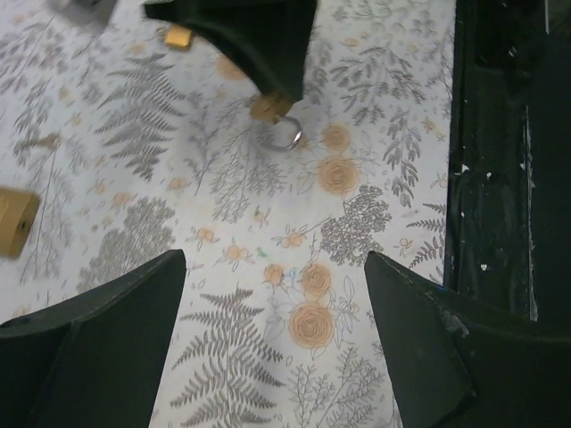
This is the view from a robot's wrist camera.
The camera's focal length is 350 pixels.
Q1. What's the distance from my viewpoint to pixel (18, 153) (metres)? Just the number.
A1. 0.374

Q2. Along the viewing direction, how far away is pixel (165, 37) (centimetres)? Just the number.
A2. 40.5

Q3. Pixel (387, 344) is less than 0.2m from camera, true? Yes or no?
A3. yes

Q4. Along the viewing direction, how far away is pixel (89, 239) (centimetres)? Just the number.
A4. 34.5

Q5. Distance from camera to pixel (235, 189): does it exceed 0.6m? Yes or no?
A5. no

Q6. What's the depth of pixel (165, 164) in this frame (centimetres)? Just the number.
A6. 36.3

